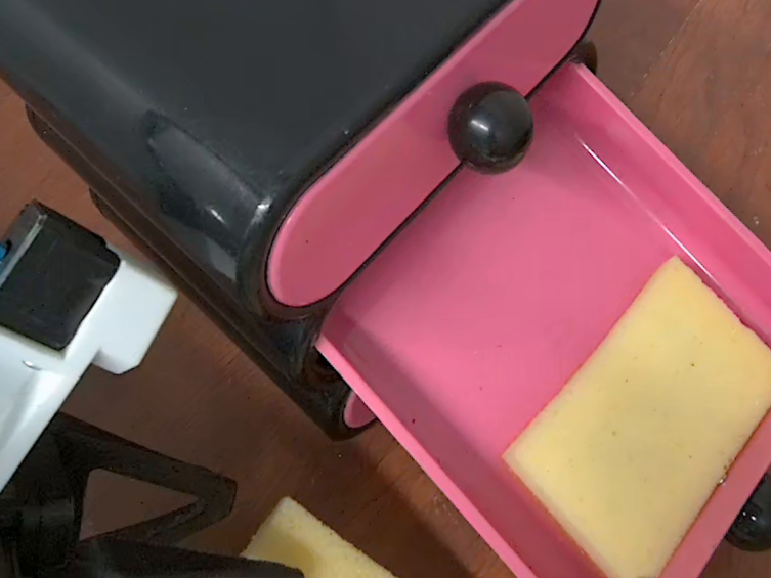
> If the robot shifts sideways to the camera's left, does it go away from or toward the yellow sponge at (657,407)?
away from
> Turn this picture through a full turn: is the pink drawer at (502,290) then on the left or right of it?
right
